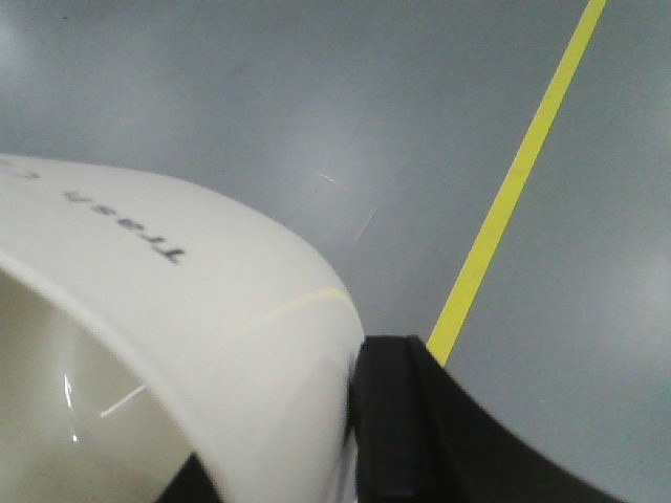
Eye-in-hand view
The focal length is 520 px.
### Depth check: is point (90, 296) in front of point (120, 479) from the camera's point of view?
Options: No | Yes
Yes

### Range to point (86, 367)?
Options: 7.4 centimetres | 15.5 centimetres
15.5 centimetres

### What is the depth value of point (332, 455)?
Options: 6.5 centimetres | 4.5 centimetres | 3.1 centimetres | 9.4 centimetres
9.4 centimetres

